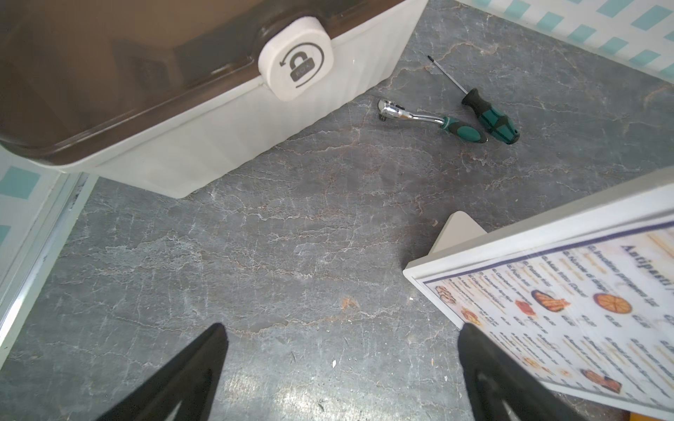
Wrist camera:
In the depth comparison of the point at (x=584, y=220) and the point at (x=195, y=102), the closer one is the point at (x=584, y=220).
Between the point at (x=195, y=102) and the point at (x=223, y=46), the distance is 38 mm.
The point at (x=527, y=68) sits 361 mm from the camera.
In this image, the depth of the point at (x=308, y=392) is roughly 244 mm.
The distance from the point at (x=235, y=339) to the point at (x=584, y=220) is 292 mm.
From the look of it, the point at (x=235, y=339) is 245 mm from the camera.
The point at (x=106, y=126) is at a depth of 129 mm.
